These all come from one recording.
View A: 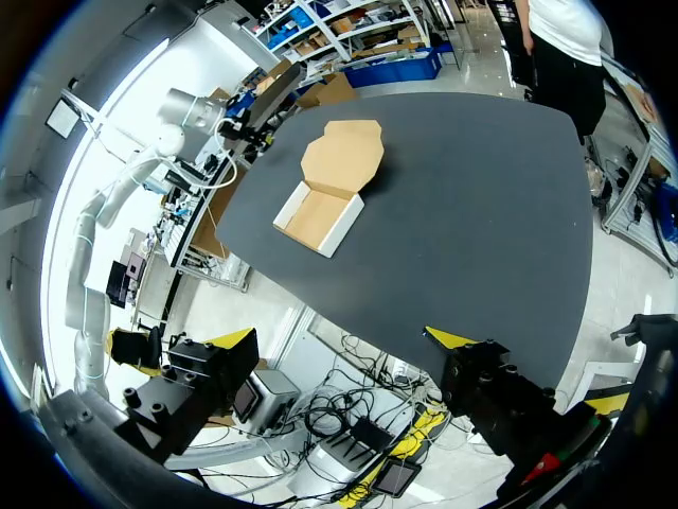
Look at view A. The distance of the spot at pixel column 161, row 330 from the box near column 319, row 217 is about 3.99 meters.
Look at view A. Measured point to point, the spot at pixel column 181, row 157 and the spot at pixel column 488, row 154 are 3.30 meters apart.
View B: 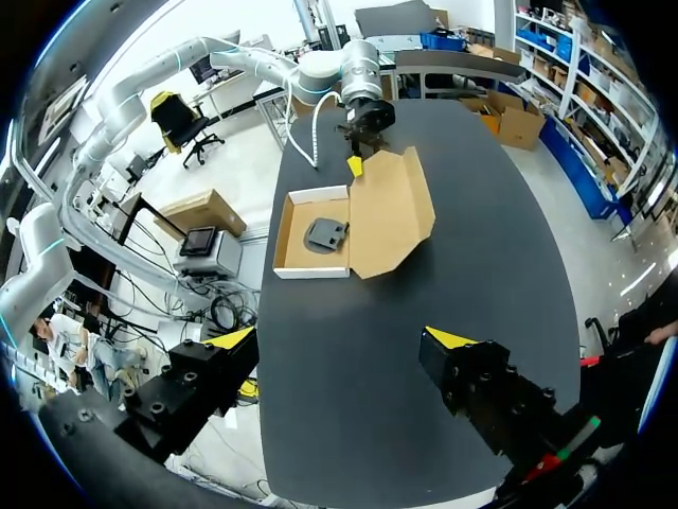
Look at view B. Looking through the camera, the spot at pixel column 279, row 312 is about 0.42 meters away.
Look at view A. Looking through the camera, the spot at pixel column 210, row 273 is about 2.02 meters away.
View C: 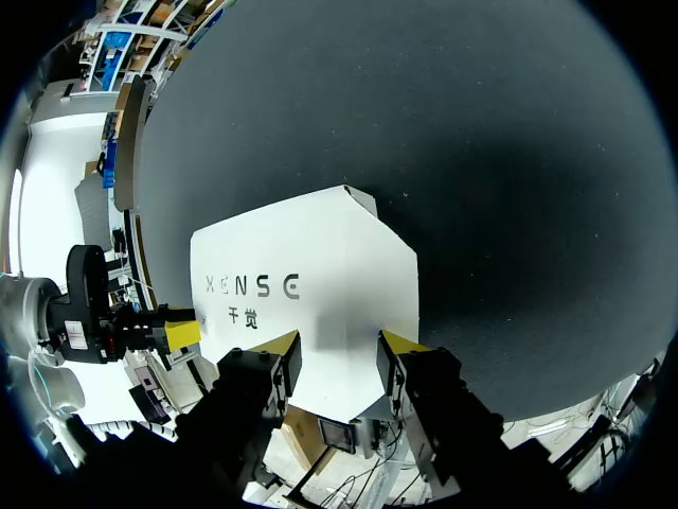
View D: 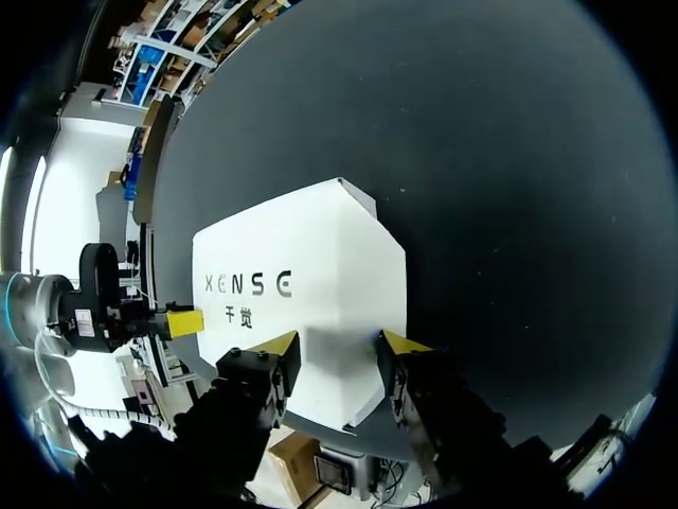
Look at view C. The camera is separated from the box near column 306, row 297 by 0.13 meters.
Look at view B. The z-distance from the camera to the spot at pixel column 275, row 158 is 1.90 meters.
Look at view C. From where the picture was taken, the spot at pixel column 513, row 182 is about 0.10 meters away.
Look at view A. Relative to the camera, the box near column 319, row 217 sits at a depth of 0.54 meters.
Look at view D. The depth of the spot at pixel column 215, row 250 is 0.19 meters.
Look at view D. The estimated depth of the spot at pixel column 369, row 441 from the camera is 0.14 meters.
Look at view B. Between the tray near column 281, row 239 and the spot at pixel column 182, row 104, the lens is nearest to the tray near column 281, row 239.
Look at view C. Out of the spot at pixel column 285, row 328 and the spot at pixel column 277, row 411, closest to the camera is the spot at pixel column 277, row 411.
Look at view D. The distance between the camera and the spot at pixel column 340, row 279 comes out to 0.11 meters.
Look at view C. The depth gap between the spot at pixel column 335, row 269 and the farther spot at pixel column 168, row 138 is 0.19 meters.
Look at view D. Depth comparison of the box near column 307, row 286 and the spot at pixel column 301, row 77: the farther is the spot at pixel column 301, row 77.
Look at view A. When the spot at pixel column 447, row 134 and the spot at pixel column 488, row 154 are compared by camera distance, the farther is the spot at pixel column 447, row 134.
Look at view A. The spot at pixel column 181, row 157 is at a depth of 2.24 meters.
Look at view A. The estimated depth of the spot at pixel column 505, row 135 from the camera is 0.35 meters.
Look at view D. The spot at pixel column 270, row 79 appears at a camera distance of 0.22 meters.
